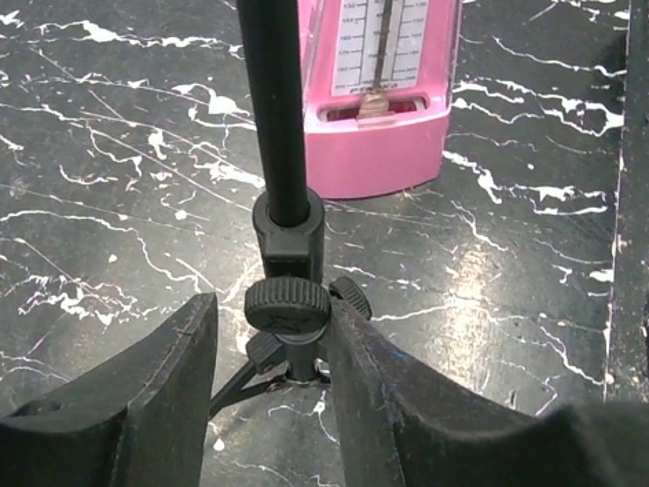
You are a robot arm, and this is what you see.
Input: Looking at this frame, how far are the fingertips from the tripod stand at <268, 61>? [centimetres]
Output: The gap from the gripper tips to the tripod stand at <268, 61> is around 7 centimeters.
